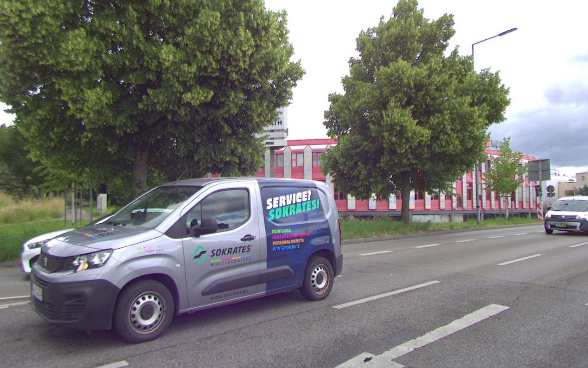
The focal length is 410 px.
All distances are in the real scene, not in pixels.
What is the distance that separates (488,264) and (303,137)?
33.8m

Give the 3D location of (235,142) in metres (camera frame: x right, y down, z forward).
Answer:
(-1.92, -1.32, 13.38)

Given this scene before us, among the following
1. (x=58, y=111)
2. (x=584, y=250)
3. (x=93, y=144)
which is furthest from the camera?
(x=93, y=144)

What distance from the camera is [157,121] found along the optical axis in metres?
12.7

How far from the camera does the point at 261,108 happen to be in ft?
43.1

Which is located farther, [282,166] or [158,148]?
[282,166]

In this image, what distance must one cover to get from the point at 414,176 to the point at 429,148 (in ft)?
18.5

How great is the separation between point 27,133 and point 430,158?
692 inches

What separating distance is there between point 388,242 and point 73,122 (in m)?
11.3

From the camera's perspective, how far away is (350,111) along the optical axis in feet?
73.0

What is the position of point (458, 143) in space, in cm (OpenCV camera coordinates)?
(742, -177, 1944)

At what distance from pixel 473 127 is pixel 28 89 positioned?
17.8 m

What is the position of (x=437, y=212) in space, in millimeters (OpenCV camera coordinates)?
(15547, 2986, 46035)

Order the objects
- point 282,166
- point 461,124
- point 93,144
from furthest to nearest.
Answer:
point 282,166 → point 461,124 → point 93,144

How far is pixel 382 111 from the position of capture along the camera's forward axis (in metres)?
20.1

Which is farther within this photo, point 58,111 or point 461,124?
point 461,124

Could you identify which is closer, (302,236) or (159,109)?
(302,236)

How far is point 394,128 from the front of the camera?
18917 mm

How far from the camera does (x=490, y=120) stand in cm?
2258

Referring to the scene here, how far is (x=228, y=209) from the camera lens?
18.4 feet

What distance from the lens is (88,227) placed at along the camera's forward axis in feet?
15.4

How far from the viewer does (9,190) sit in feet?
111

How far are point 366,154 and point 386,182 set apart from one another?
1.72 metres
